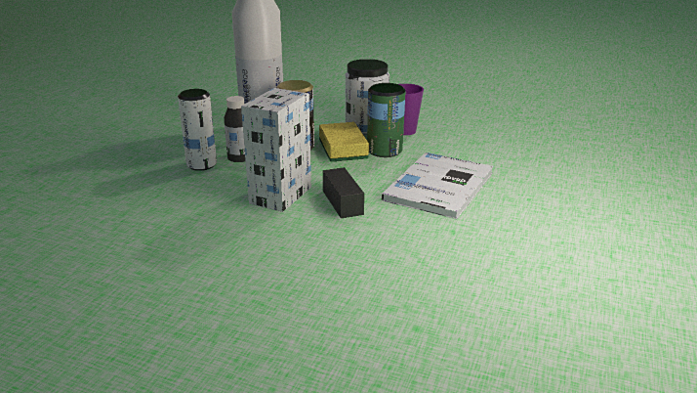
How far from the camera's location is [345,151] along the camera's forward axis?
1136 millimetres

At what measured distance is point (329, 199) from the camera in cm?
100.7

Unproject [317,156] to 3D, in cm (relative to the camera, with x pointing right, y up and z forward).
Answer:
(-5.6, 7.2, 116.1)

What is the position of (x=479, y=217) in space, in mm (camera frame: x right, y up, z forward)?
(199, -32, 966)

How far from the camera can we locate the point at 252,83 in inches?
46.63

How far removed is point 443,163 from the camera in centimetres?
110.5

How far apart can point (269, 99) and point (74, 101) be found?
27.46 inches

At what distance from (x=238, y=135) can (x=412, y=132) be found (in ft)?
1.143

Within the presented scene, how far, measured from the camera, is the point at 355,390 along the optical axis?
2.123 ft

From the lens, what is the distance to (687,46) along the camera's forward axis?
1850 mm

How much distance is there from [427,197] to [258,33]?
1.429ft

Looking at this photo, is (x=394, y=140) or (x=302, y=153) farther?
(x=394, y=140)

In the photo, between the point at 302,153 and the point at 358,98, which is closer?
the point at 302,153

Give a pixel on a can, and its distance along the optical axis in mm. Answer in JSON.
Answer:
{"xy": [197, 129], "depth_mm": 1067}

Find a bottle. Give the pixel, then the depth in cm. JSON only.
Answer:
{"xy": [234, 129], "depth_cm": 110.8}

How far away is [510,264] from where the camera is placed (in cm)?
85.4

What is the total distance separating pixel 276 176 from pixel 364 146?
0.241 metres

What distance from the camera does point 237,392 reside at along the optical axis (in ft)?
2.109

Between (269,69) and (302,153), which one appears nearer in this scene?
(302,153)

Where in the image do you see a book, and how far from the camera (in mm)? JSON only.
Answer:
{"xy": [438, 185], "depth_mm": 1031}
